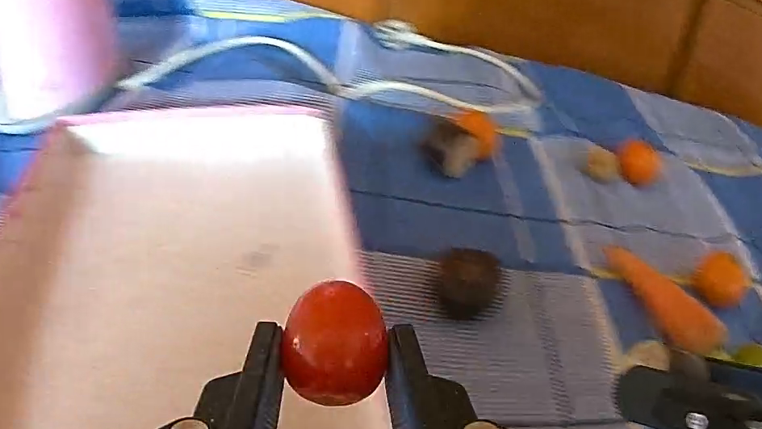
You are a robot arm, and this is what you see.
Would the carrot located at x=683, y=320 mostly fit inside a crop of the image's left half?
No.
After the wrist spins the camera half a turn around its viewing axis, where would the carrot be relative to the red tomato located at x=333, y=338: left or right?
Left.
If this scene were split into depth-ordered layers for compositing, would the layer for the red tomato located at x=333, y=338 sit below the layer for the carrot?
No.
